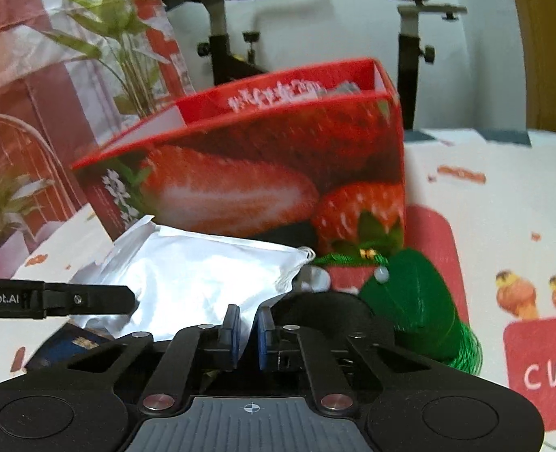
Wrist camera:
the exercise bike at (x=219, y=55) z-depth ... 865 millimeters.
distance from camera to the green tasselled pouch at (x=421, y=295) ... 132 millimeters.
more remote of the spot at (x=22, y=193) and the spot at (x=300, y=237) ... The spot at (x=22, y=193).
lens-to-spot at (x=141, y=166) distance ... 232 millimeters.
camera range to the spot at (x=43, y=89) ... 424 millimeters.
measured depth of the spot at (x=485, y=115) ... 793 millimeters.
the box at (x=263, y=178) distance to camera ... 210 millimeters.
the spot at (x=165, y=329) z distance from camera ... 156 millimeters.
